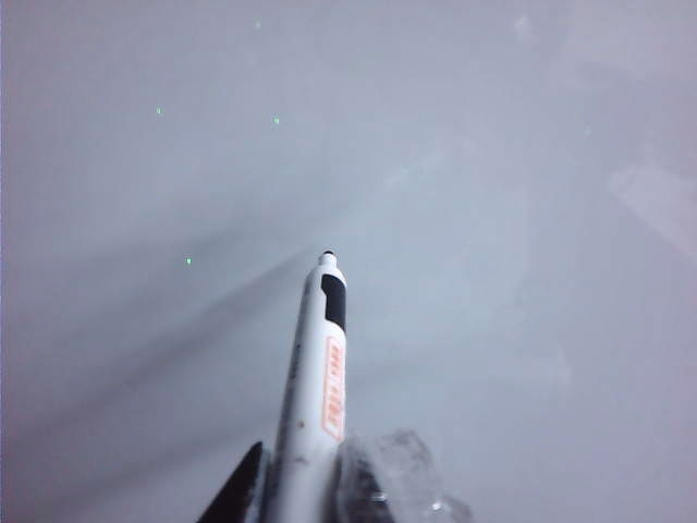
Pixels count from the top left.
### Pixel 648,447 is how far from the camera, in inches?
roughly 10.2 in

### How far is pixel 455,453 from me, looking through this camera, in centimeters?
roughly 29.1 cm

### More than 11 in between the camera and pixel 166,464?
yes

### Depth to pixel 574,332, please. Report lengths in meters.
roughly 0.257 m

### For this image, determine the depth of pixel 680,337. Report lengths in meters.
roughly 0.248 m

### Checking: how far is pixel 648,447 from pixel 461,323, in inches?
roughly 4.6 in

